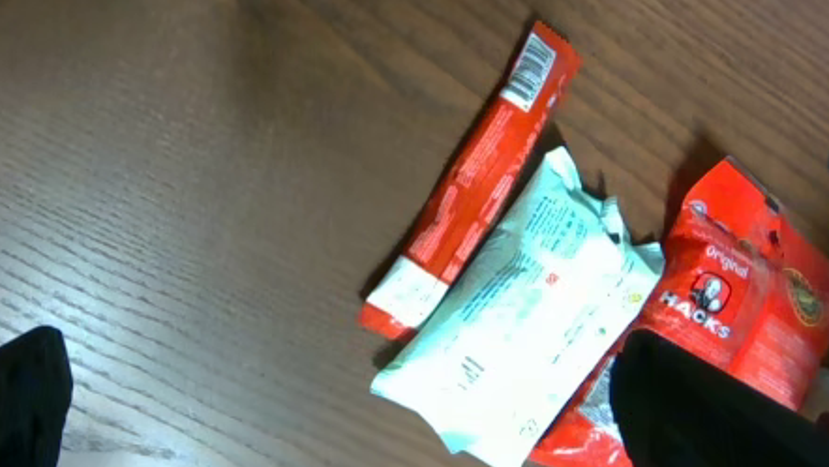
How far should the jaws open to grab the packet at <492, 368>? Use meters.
0.072 m or so.
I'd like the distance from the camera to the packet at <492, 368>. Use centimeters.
Roughly 25.9 cm from the viewpoint.
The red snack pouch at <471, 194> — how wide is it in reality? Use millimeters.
About 28 mm.
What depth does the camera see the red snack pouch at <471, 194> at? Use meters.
Roughly 0.268 m from the viewpoint.
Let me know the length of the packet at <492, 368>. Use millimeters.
My estimate is 131 mm.
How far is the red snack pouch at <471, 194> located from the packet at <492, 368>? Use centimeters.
The distance is about 7.5 cm.
